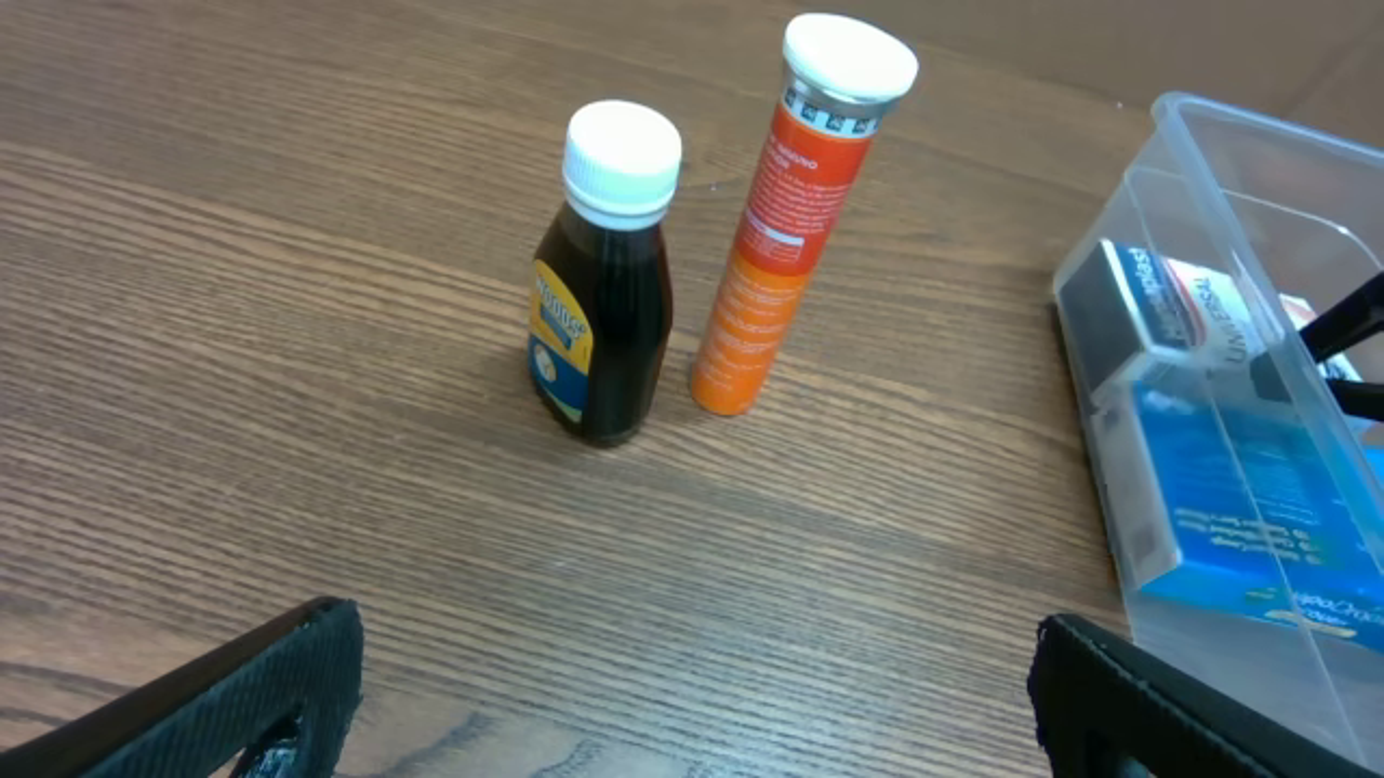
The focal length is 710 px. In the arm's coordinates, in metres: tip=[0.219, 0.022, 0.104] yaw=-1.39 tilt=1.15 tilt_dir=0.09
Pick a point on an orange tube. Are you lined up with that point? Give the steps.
Orange tube: at (790, 217)
Where the gripper would land if lowered straight down: below the image
Offset right in the image ≈ 0.032 m
Offset up in the image ≈ 0.131 m
Image right, in the arm's axes = (cos(yaw), sin(yaw)) = (cos(-1.39), sin(-1.39)) = (0.180, -0.984)
Image up, in the arm's axes = (-sin(yaw), cos(yaw)) = (0.984, 0.180)
Move = offset right * image right + offset up * image up = 0.032 * (0.180, -0.984) + 0.131 * (0.984, 0.180) = (0.135, -0.008) m
Goal = tip + move = (0.219, 0.022) + (0.135, -0.008) = (0.354, 0.014) m
Distance to move = sqrt(0.135^2 + (-0.008)^2) = 0.135 m
Lined up (within 0.02 m)? 0.135 >= 0.02, so no
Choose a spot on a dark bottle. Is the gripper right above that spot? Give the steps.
Dark bottle: at (600, 303)
Where the gripper would land if lowered straight down: below the image
Offset right in the image ≈ -0.017 m
Offset up in the image ≈ 0.113 m
Image right, in the arm's axes = (cos(yaw), sin(yaw)) = (cos(-1.39), sin(-1.39)) = (0.180, -0.984)
Image up, in the arm's axes = (-sin(yaw), cos(yaw)) = (0.984, 0.180)
Move = offset right * image right + offset up * image up = -0.017 * (0.180, -0.984) + 0.113 * (0.984, 0.180) = (0.108, 0.037) m
Goal = tip + move = (0.219, 0.022) + (0.108, 0.037) = (0.327, 0.059) m
Distance to move = sqrt(0.108^2 + 0.037^2) = 0.114 m
Lined up (within 0.02 m)? 0.114 >= 0.02, so no
